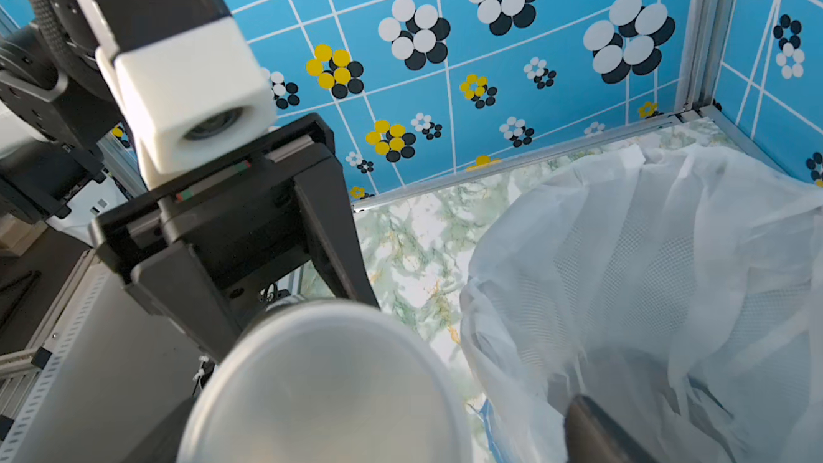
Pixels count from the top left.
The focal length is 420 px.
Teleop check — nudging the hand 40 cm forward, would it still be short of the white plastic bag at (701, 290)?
No.

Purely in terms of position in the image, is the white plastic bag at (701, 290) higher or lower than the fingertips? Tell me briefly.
In the image, the white plastic bag at (701, 290) appears higher than the fingertips.

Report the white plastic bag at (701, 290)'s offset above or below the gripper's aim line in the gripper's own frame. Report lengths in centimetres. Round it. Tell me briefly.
The gripper should go 14 cm down.

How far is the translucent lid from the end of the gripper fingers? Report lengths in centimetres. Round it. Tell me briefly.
Something like 2 cm.

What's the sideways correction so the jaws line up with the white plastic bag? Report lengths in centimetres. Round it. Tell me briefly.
That's 26 cm right.

